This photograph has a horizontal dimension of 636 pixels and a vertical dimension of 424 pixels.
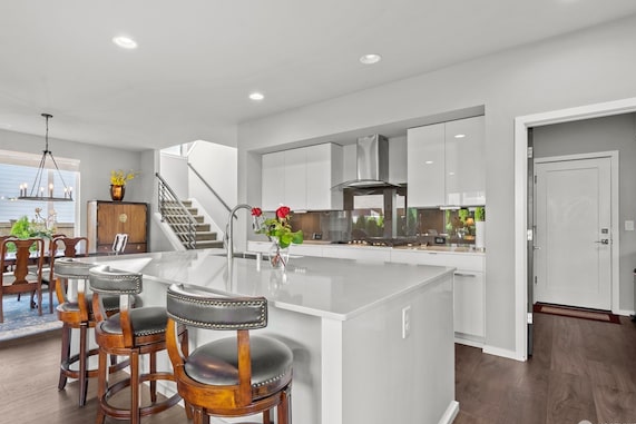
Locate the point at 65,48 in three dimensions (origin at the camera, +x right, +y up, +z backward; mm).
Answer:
(-2190, 1416, -2936)

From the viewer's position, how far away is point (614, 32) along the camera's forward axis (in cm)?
274

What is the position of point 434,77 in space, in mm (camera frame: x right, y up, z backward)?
(1166, 1352, -3571)

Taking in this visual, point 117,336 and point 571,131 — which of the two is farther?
point 571,131

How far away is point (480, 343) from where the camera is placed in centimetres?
338

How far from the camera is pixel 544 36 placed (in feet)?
9.59

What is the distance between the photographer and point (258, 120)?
16.9 feet

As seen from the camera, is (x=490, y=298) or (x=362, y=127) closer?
(x=490, y=298)

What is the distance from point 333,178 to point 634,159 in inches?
144

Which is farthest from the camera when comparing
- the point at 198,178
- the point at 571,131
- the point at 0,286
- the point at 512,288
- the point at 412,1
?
the point at 198,178

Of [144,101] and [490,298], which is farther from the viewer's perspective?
[144,101]

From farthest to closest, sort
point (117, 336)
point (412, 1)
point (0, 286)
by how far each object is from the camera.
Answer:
point (0, 286), point (412, 1), point (117, 336)

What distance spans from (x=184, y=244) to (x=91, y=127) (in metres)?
2.57

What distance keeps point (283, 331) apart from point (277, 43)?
2384 mm

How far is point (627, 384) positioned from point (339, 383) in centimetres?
264

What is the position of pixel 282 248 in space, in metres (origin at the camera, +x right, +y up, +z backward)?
(-0.24, -0.24, -2.31)

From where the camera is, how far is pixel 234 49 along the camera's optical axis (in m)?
3.05

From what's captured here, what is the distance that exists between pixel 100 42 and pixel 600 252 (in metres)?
6.04

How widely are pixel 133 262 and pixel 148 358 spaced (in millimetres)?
723

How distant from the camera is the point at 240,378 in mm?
1208

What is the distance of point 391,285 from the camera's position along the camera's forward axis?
1.63m

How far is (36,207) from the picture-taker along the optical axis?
19.9 feet

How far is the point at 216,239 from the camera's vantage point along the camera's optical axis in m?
7.42
